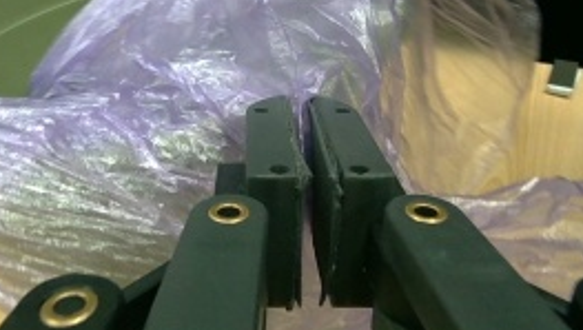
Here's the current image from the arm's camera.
Query: Find which of the surface at column 555, row 162 and the surface at column 322, row 111 lies farther from the camera.
(A) the surface at column 555, row 162 (B) the surface at column 322, row 111
Result: (A)
Query: Estimate the distance from the camera to the surface at column 287, row 36.
(A) 5.5 inches (B) 1.9 inches (C) 3.2 inches (D) 9.2 inches
Result: (A)
Query: If I'm looking through this camera, how far away is the surface at column 548, row 153?
(A) 15.1 inches (B) 32.7 inches
Result: (A)
Query: What is the distance between the surface at column 322, row 111 and the surface at column 38, row 25, measured point to point?
(A) 8.6 inches (B) 4.0 inches
Result: (A)
Query: Of the surface at column 253, row 269 and the surface at column 38, row 25, which has the smaller depth?
(A) the surface at column 38, row 25 (B) the surface at column 253, row 269
Result: (B)
Query: What is the depth value of the surface at column 167, row 220?
(A) 7.7 inches (B) 4.2 inches
Result: (B)
